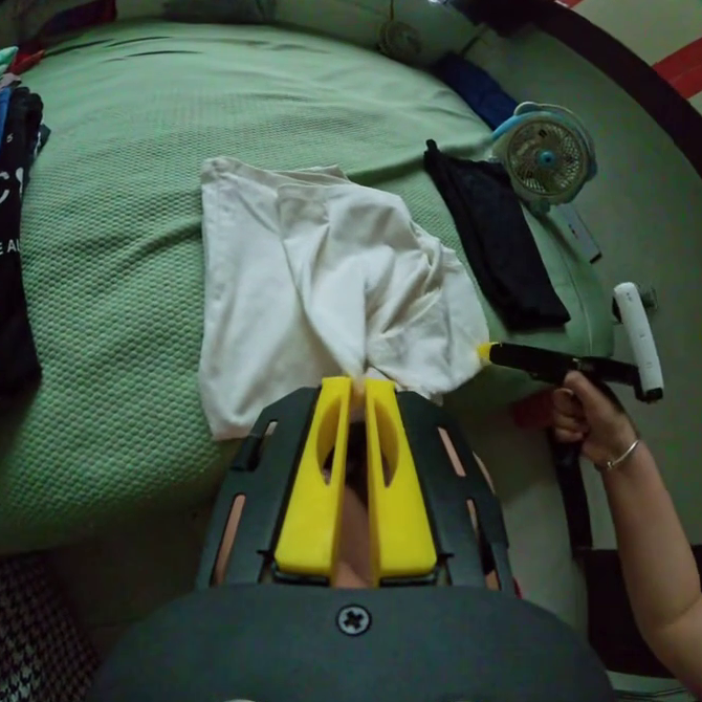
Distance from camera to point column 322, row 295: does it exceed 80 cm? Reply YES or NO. NO
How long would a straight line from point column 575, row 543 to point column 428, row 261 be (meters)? 1.922 m
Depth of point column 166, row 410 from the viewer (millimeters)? 252 mm
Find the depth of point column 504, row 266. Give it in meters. 0.539 m
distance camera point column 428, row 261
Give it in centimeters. 45.6 cm
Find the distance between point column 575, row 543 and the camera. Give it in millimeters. 1193 mm
